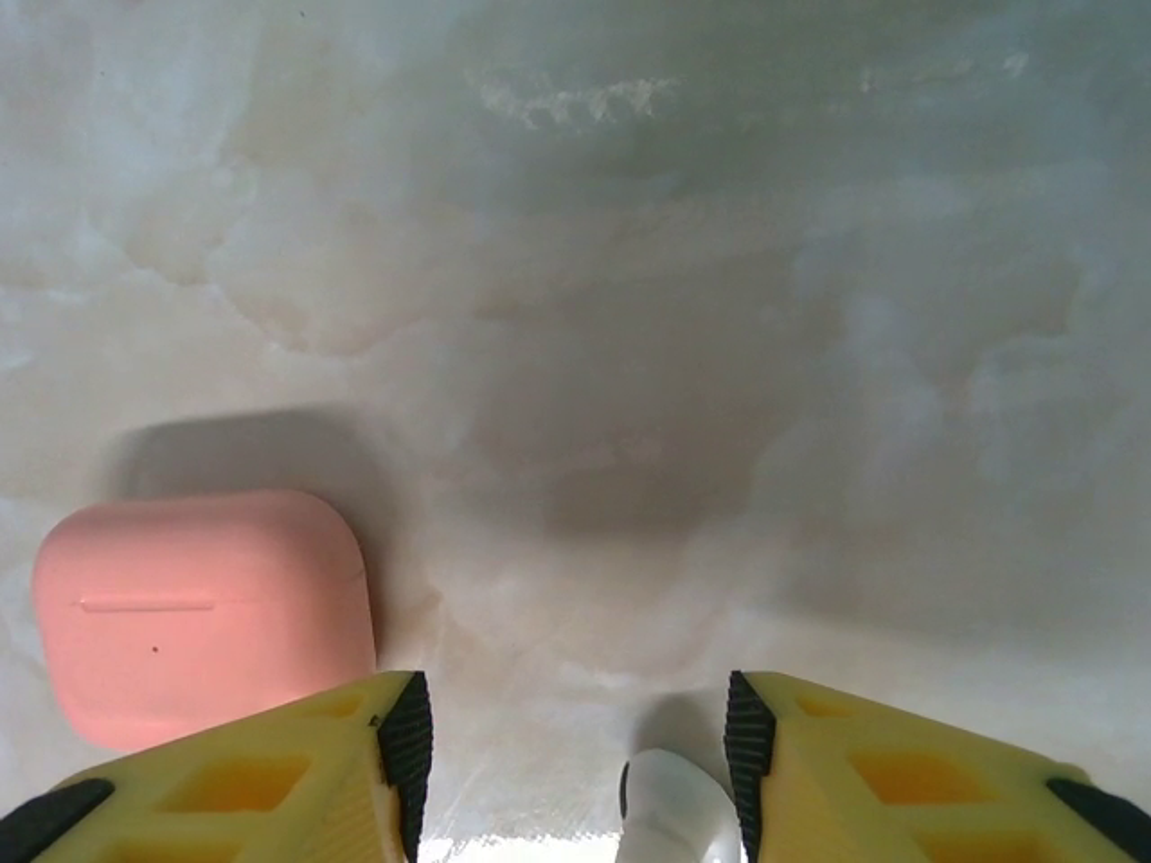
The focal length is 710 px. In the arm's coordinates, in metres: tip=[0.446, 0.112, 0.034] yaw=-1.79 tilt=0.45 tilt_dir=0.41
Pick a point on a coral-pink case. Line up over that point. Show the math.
Coral-pink case: at (193, 612)
Spot straight below the gripper: (616, 643)
Offset right in the picture ≈ -0.062 m
Offset up in the picture ≈ 0.007 m
Picture right, in the arm's axes = (cos(yaw), sin(yaw)) = (cos(-1.79), sin(-1.79)) = (-0.217, -0.976)
Picture up, in the arm's axes = (-sin(yaw), cos(yaw)) = (0.976, -0.217)
Move = offset right × picture right + offset up × picture up = -0.062 × (-0.217, -0.976) + 0.007 × (0.976, -0.217) = (0.020, 0.059) m
Goal = tip + move = (0.446, 0.112) + (0.020, 0.059) = (0.466, 0.171) m
Length of the move = √(0.020² + 0.059²) = 0.062 m
Lined up already (within 0.02 m)? 0.062 ≥ 0.02, so no
